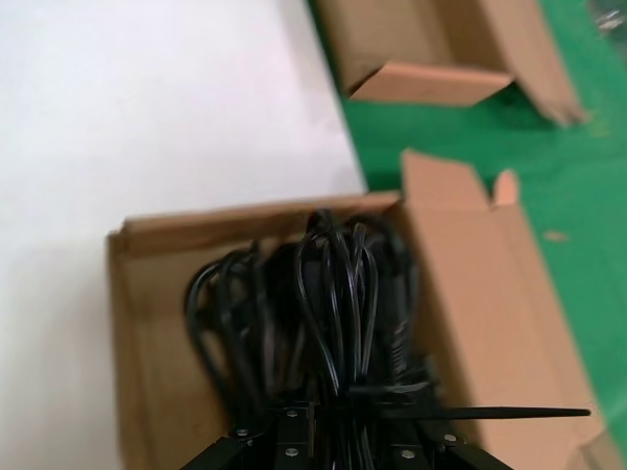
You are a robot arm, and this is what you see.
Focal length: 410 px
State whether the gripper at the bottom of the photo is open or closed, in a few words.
Closed or nearly closed.
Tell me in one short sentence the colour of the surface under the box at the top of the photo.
The surface under that box is green.
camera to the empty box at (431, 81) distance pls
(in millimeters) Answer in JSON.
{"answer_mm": 366}
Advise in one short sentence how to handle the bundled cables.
Grip the bundle firmly around its middle and lift it slowly so that loose loops don't snag on anything.
